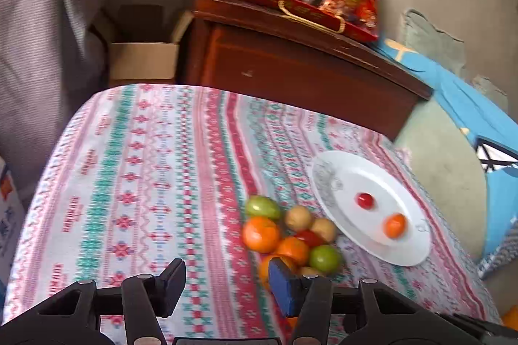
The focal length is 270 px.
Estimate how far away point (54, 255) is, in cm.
17.9
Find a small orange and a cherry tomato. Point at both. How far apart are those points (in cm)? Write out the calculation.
Small orange: at (260, 234), depth ~ 22.8 cm
Cherry tomato: at (364, 199), depth ~ 31.9 cm
Offset across the image ~ 15.0 cm
Depth offset = 31.9 - 22.8 = 9.1 cm
Total distance = sqrt(offset across the image**2 + depth offset**2) = sqrt(15.0**2 + 9.1**2) = 17.5 cm
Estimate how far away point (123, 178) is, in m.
0.257
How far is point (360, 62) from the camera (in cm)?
35.7
